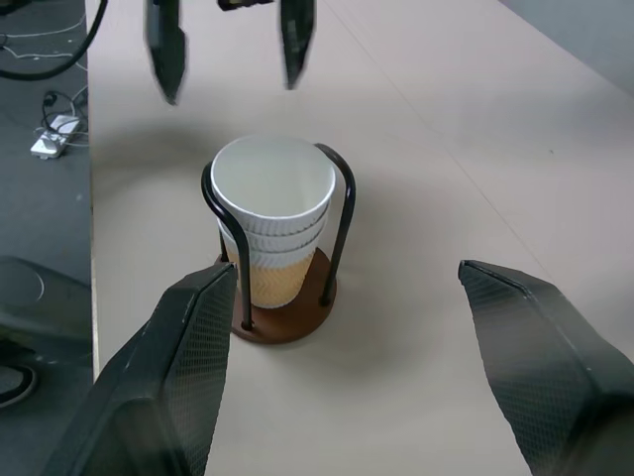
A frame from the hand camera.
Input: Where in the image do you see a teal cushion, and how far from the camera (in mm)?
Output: I can't tell, because I don't see any teal cushion.
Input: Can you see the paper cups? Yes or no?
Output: yes
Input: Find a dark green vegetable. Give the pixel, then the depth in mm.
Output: I can't spot any dark green vegetable.
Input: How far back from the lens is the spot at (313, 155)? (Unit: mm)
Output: approximately 240 millimetres
